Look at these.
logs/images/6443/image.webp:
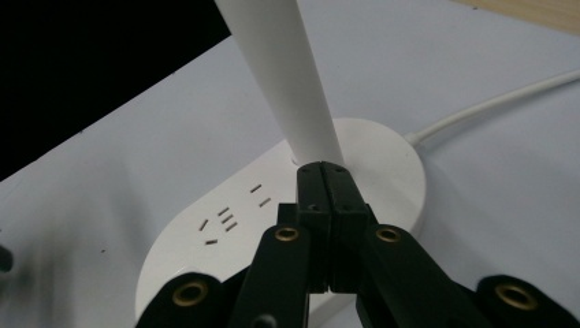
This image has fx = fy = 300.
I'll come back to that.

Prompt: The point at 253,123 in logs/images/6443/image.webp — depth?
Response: 0.266 meters.

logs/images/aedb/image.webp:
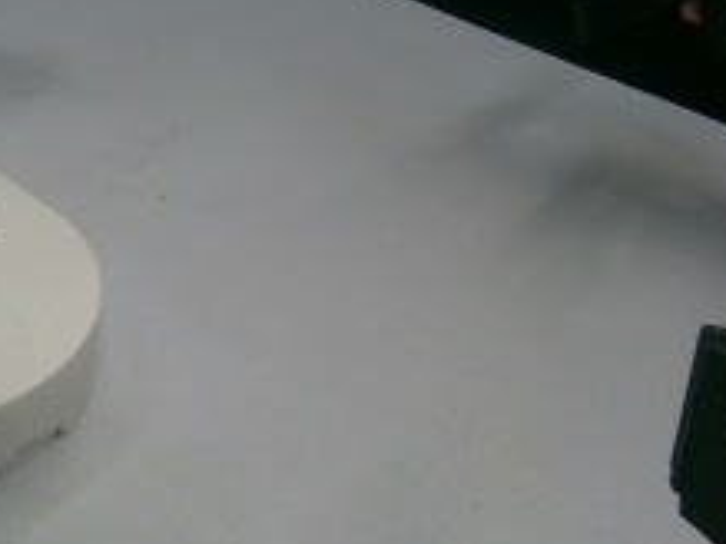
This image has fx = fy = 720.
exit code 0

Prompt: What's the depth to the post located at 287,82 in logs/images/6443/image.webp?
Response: 0.101 meters.

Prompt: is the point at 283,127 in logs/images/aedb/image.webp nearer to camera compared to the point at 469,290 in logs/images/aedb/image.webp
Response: Nope.

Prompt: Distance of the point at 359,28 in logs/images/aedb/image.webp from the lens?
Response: 0.506 meters.

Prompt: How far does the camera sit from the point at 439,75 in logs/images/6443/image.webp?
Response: 0.230 meters.

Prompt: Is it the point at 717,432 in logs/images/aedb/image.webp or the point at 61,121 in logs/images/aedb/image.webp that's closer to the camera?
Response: The point at 717,432 in logs/images/aedb/image.webp.

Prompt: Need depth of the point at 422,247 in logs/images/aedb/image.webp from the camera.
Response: 0.301 meters.

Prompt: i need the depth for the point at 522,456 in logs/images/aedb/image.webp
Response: 0.222 meters.

